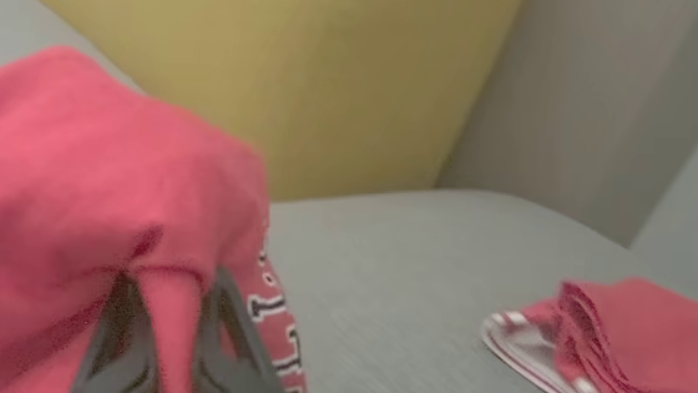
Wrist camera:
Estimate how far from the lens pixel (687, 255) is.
948 mm
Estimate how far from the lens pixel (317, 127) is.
649 mm
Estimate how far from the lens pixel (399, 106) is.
706 mm
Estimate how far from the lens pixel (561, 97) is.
783 mm
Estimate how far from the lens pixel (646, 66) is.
728 mm
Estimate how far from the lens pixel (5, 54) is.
610 mm
